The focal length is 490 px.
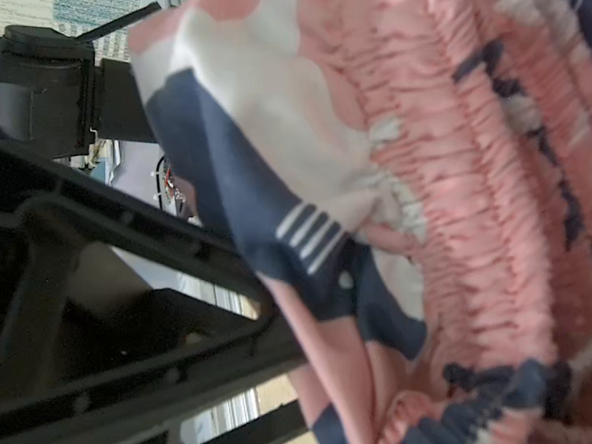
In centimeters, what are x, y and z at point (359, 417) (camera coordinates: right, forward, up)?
(1.1, 8.1, -3.0)

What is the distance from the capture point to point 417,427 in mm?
75

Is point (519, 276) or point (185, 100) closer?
point (519, 276)

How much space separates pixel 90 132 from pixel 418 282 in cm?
39.4

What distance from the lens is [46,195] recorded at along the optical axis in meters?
0.108

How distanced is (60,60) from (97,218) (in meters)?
0.330

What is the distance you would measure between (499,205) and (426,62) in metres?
0.028

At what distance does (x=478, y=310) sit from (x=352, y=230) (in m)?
0.025

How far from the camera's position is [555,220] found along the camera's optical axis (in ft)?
0.263

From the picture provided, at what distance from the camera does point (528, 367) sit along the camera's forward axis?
7.1 centimetres

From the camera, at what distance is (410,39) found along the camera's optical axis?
88 mm

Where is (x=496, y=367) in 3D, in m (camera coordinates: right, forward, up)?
(0.032, 0.075, -0.022)

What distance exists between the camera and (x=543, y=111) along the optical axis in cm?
8.4

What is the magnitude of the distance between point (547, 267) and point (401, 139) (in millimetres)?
33

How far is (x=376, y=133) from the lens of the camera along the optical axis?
0.292 ft

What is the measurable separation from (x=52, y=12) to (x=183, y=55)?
29.41 inches

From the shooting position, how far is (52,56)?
15.68 inches

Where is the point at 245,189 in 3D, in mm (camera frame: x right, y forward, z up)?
(-8, 90, 5)

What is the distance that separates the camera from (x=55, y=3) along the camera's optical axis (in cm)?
72.3
